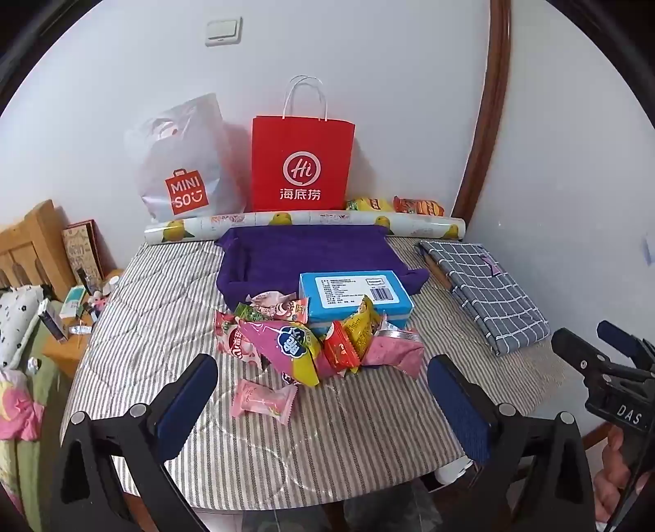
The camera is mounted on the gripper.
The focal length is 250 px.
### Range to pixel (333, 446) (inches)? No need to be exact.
around 9 in

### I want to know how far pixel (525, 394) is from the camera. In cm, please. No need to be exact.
around 29 cm

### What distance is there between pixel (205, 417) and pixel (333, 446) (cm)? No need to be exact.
around 15 cm

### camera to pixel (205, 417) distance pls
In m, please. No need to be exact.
around 0.24 m

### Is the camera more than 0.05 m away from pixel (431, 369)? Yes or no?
yes

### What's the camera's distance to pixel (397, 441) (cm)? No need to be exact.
around 24 cm

